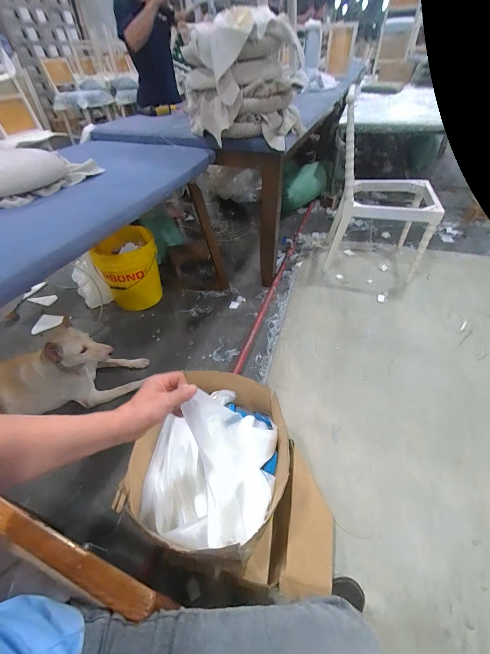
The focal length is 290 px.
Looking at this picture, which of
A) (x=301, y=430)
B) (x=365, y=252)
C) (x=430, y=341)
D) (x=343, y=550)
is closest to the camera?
(x=343, y=550)

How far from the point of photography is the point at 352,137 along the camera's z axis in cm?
130.1

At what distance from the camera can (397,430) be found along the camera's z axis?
106.3cm

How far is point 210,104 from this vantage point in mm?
1066

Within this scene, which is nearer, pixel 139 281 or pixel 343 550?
pixel 343 550

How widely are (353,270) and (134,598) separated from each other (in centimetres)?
178.1

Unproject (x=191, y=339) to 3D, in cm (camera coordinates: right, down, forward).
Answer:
(-27.0, 6.2, 142.8)

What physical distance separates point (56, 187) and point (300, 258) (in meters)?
1.395

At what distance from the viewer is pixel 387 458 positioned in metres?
0.984

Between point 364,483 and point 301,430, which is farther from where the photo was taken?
point 301,430

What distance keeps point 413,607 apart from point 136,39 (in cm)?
249.8

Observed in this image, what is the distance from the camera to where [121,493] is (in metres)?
0.613

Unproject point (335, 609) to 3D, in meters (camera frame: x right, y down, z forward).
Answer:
(0.119, 0.371, 0.384)

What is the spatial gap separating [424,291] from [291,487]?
4.381 ft

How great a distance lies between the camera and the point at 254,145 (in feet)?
3.805

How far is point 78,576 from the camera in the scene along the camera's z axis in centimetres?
39.7

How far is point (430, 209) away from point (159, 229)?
138.2 centimetres

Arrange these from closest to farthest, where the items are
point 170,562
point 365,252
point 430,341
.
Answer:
point 170,562 → point 430,341 → point 365,252

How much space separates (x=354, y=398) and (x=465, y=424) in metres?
0.385

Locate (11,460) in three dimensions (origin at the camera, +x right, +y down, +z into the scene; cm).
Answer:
(-27.3, 15.6, 33.1)

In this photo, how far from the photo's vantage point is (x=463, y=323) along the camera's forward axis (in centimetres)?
142.3

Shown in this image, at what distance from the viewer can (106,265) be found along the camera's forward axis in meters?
1.368
